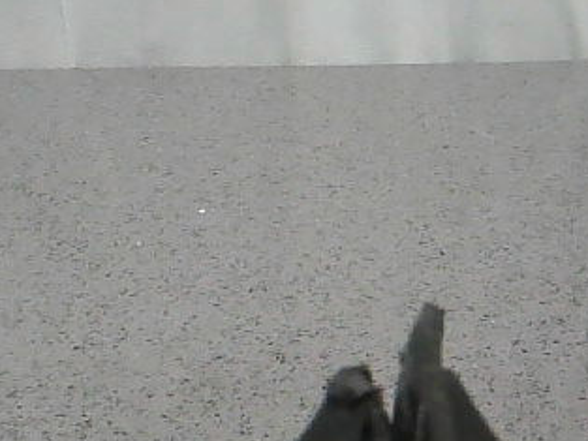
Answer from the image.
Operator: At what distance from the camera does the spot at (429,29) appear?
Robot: 79.7cm.
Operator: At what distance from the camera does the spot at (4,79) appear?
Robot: 79.9cm.
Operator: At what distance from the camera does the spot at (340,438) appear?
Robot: 9.9cm.
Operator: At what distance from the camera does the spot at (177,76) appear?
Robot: 79.4cm.
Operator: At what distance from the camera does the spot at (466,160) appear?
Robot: 61.9cm.
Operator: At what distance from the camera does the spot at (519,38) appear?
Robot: 79.5cm.
